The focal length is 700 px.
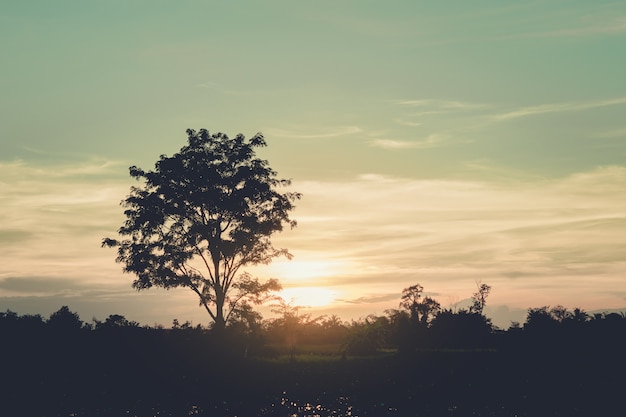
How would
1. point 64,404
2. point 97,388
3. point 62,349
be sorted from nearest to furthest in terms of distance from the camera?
point 64,404 → point 97,388 → point 62,349

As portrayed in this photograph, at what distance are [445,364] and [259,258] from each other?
20829mm

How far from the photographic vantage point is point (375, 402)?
34375mm

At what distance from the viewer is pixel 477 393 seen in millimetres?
37656

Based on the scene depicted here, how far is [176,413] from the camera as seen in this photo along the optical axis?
31.7 meters

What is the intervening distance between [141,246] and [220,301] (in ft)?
28.6

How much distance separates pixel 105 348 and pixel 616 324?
3795cm

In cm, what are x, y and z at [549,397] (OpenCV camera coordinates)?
(1189, 950, 3541)

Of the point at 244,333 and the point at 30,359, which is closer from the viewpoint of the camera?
the point at 30,359

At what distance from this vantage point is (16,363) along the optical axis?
47469mm

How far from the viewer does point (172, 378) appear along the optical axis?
47625mm

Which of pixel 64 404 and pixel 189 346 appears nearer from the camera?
pixel 64 404

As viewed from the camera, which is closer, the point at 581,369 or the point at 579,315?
the point at 581,369

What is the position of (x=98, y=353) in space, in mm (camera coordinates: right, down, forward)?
(-15585, 10535, 51188)

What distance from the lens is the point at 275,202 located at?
216 ft

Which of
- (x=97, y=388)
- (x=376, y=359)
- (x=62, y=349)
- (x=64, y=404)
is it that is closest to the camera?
(x=64, y=404)

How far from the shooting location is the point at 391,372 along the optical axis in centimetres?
4988

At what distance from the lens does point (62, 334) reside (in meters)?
52.7

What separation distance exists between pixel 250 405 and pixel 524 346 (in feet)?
88.4

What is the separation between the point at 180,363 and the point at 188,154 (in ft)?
65.9

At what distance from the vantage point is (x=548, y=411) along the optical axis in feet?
100

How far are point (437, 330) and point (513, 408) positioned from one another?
42189mm

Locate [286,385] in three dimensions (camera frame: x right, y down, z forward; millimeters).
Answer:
(-1643, 10976, 43688)
